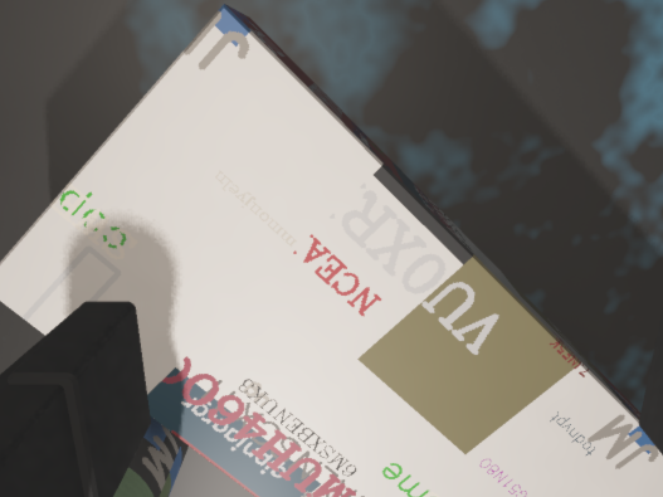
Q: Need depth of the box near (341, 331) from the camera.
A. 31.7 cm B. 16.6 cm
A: B.
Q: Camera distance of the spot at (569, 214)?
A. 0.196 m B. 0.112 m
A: A.
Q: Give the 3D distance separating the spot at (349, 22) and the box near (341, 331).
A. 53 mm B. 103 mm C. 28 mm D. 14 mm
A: B.
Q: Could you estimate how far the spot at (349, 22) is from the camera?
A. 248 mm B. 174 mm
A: B.
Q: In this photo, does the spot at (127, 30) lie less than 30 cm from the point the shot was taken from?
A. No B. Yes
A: B.
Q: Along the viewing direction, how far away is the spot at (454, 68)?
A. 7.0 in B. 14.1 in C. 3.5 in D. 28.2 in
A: A.
